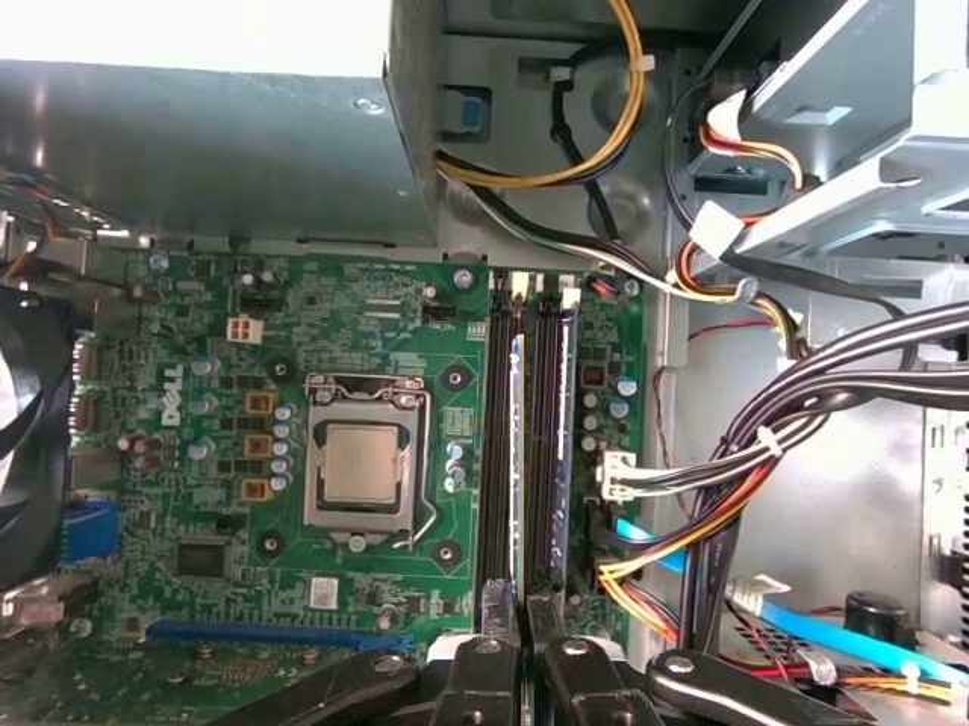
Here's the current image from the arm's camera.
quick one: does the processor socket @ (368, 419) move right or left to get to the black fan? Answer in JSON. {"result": "left"}
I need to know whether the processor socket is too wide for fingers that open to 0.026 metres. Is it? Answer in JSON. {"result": true}
